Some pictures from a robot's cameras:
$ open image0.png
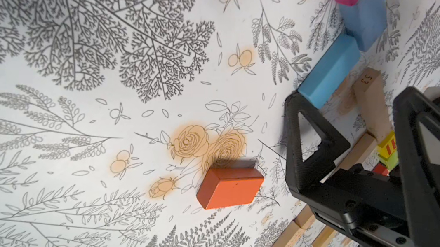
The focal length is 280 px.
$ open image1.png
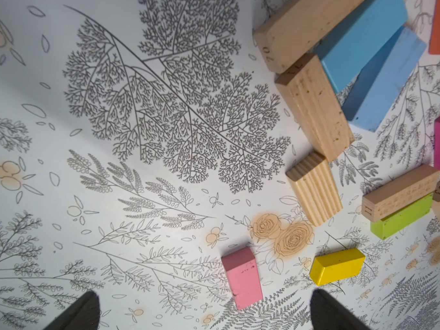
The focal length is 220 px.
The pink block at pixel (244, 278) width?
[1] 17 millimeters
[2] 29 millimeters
[2] 29 millimeters
